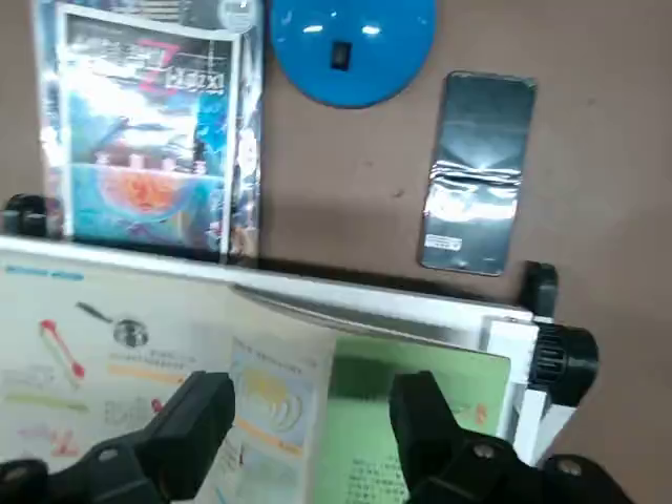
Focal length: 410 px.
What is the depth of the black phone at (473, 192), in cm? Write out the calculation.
Physical size ≈ 16.6 cm
Edges: (461, 270), (492, 75)
Size in pixels = sqrt((492 - 461)^2 + (270 - 75)^2) = 197 px
Depth = focal length * physical size / size in pixels = 410 * 16.6 / 197 = 34.5 cm
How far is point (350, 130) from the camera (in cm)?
35.9
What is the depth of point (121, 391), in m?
0.28
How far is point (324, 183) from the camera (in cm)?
36.8
